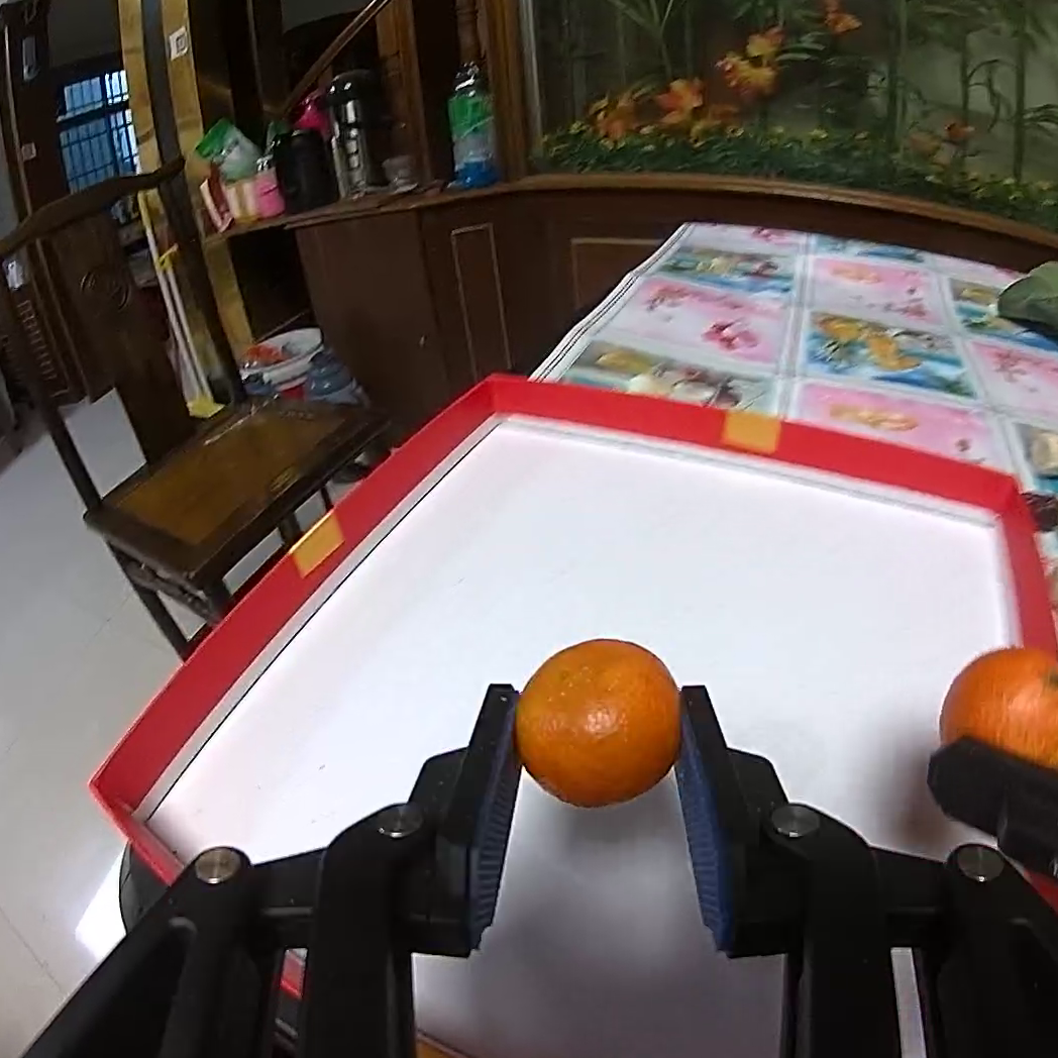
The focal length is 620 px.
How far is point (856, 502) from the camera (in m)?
0.263
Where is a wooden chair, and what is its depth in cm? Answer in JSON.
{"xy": [231, 486], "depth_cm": 82.3}
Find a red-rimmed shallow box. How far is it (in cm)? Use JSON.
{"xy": [746, 435], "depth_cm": 27.4}
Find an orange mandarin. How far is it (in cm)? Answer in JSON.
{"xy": [600, 723], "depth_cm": 10.4}
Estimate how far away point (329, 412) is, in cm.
96.8
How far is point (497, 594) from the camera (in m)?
0.230
